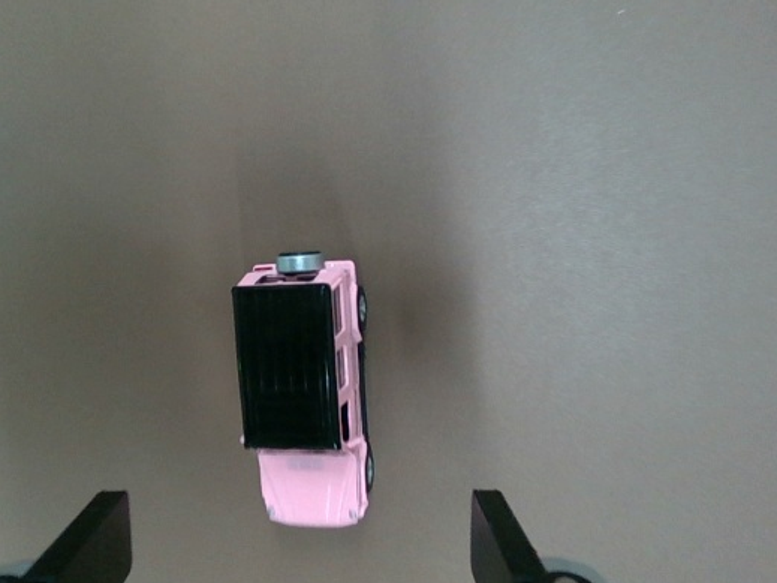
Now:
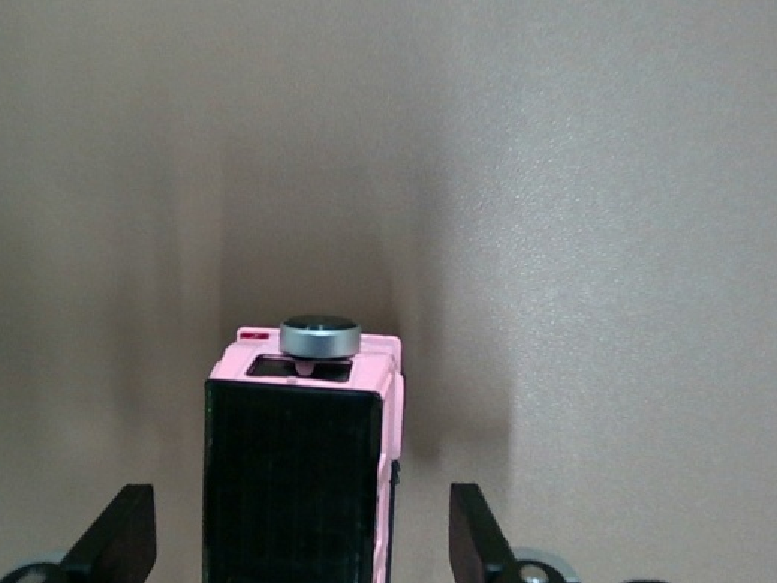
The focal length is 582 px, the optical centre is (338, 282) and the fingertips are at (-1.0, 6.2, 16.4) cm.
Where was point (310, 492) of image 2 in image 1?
[295, 343]
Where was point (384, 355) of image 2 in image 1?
[339, 270]
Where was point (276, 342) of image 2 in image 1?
[275, 269]
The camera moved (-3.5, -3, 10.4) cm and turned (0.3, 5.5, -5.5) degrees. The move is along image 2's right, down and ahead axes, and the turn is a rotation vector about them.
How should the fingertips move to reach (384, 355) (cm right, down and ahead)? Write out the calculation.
Same point in image 1: (339, 270)
Lens distortion: small
Corrected for the turn = (339, 270) rotated by (-0.3, -5.5, 5.5) degrees = (284, 270)
Shift in x = 284 − 384 = -100 px
Pixels from centre = 284 − 338 = -54 px
Depth = (focal length × move right − pixels from centre × move ahead) / shift = (582 × (-3.5) − (-54) × 10.4) / (-100) = (-2037 − (-561.6)) / (-100) = -1475.4 / (-100) = 14.8 cm
Right of the camera = (x − centre x) × depth / focal length = (384 − 338) × 14.8 / 582 = 1.2 cm
Down from the camera = (y − centre y) × depth / focal length = (355 − 282) × 14.8 / 582 = 1.9 cm
From the fingertips = (right, down, depth) − fingertips = (1.2, 1.9, 14.8) − (-1.0, 6.2, 16.4) = (2.2, -4.3, -1.6) cm
Between the fingers? no
